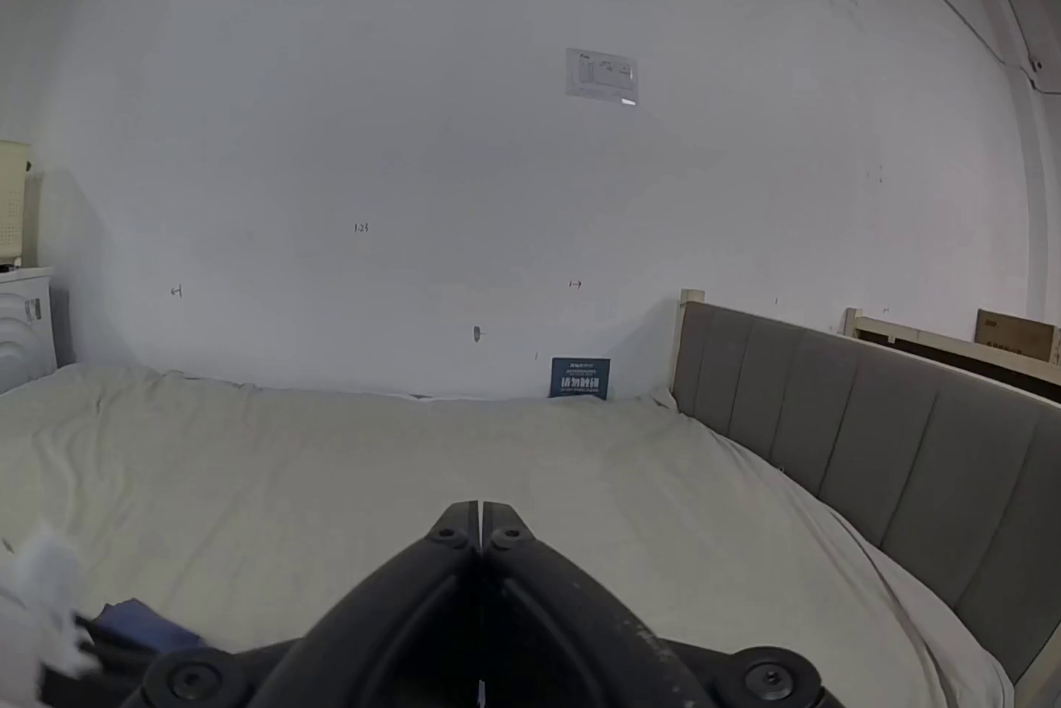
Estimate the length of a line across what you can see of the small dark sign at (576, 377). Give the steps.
Real span ~ 17.2 cm
Edge pixels: (551, 376), (608, 379)
Span in pixels = sqrt((608 - 551)**2 + (379 - 376)**2) = 57 px
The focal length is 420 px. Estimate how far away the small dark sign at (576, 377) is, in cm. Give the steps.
Distance = focal length * real span / span in pixels = 420 * 17.2 / 57 = 126.7 cm
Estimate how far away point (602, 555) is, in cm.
48.3
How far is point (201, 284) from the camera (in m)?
1.085
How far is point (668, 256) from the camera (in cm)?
115.2
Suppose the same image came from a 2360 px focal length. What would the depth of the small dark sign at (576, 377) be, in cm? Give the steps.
Distance = focal length * real span / span in pixels = 2360 * 17.2 / 57 = 712.1 cm
